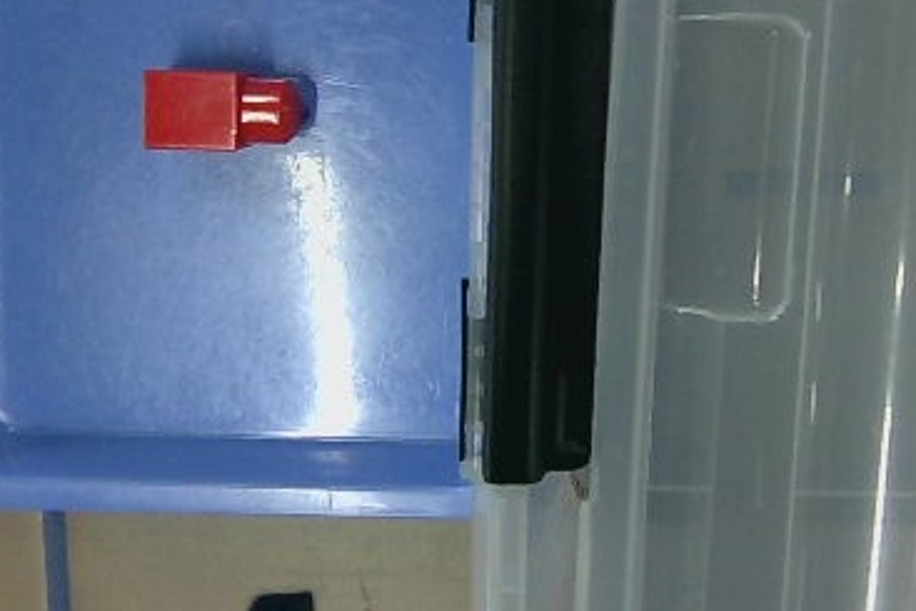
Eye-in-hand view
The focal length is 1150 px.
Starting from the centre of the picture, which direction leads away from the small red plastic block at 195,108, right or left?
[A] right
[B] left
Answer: A
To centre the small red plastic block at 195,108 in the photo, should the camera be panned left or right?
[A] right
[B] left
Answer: B
